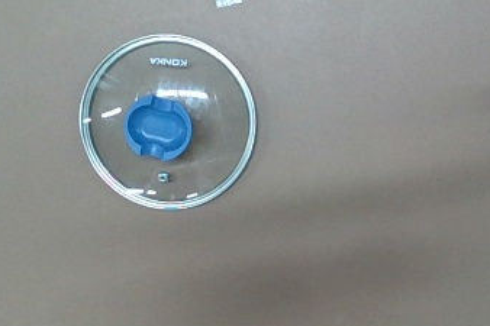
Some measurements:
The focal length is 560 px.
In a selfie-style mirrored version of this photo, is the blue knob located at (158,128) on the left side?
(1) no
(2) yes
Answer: (1) no
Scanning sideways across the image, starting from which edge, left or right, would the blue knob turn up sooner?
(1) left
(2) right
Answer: (1) left
